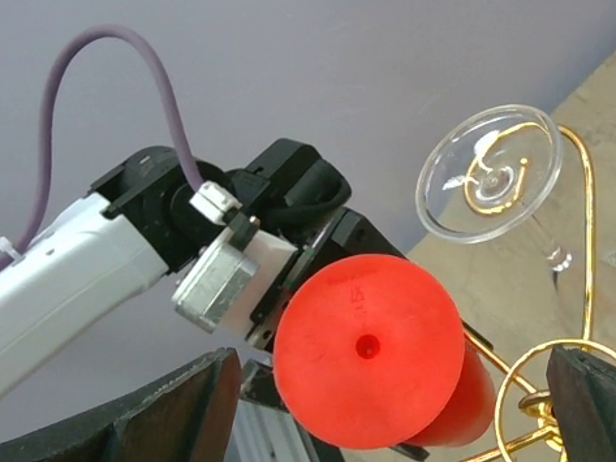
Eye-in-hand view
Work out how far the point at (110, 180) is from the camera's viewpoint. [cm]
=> Roughly 37.9 cm from the viewpoint.
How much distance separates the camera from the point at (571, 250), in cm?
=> I'd say 56.7 cm.
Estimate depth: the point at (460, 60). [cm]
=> Approximately 64.4 cm.
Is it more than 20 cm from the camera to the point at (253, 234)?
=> Yes.
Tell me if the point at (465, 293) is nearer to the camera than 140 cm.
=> Yes.
